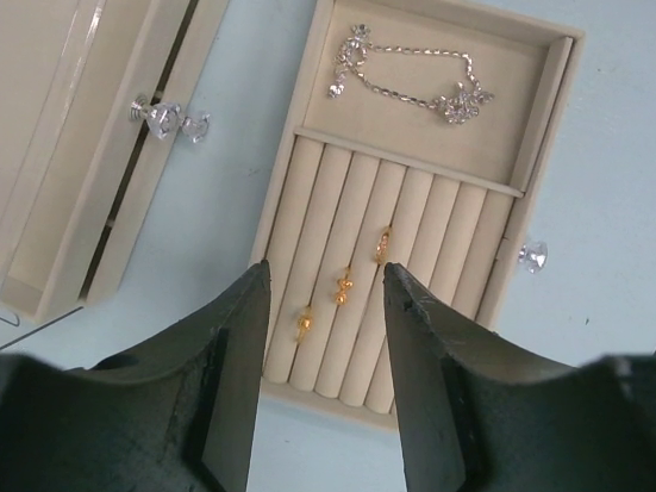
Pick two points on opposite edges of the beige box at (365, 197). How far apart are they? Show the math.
Actual size ≈ 13.5 cm
Edge pixels: (273, 173), (522, 239)
Size in pixels = √((522 − 273)² + (239 − 173)²) = 258 px
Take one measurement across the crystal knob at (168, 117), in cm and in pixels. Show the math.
Actual size ≈ 1.7 cm
Edge pixels: (163, 138), (173, 103)
Size in pixels = √((173 − 163)² + (138 − 103)²) = 36 px
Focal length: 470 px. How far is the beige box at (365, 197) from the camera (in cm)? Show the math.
Distance from the camera = focal length × actual size / size in pixels = 470 × 13.5 / 258 = 24.6 cm
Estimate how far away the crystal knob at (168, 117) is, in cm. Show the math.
Distance from the camera = focal length × actual size / size in pixels = 470 × 1.7 / 36 = 22.2 cm
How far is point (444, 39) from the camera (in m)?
0.252
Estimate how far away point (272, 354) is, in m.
0.265
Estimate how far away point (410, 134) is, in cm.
25.8
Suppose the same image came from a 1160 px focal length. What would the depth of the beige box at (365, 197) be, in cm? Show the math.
Distance from the camera = focal length × actual size / size in pixels = 1160 × 13.5 / 258 = 60.7 cm
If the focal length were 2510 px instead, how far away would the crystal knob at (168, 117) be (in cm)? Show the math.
Distance from the camera = focal length × actual size / size in pixels = 2510 × 1.7 / 36 = 118.5 cm
